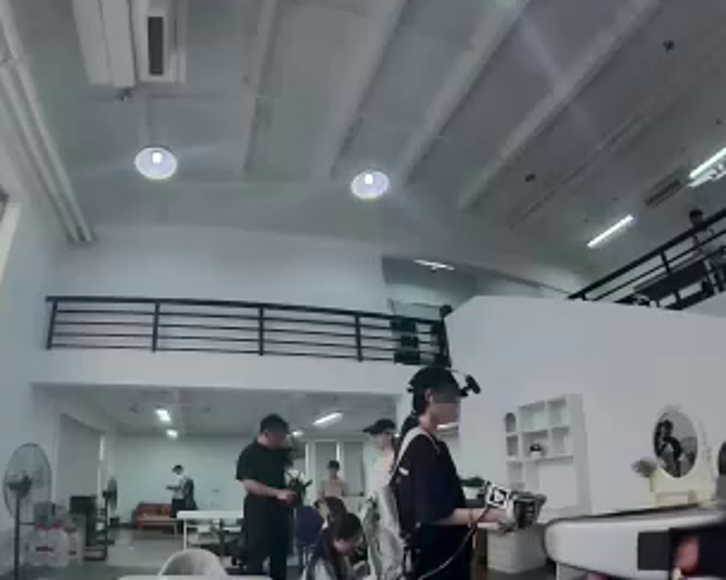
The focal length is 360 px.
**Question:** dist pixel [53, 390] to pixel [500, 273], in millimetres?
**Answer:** Around 7929 mm, point to point.

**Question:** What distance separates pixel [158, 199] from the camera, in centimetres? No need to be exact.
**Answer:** I'd estimate 516 cm.

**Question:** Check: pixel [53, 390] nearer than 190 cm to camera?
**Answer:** nope

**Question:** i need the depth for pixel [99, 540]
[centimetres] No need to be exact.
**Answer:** The camera is 379 cm from pixel [99, 540].

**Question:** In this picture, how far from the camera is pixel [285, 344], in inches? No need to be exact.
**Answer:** Roughly 194 in.

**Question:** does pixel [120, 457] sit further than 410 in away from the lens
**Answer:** nope

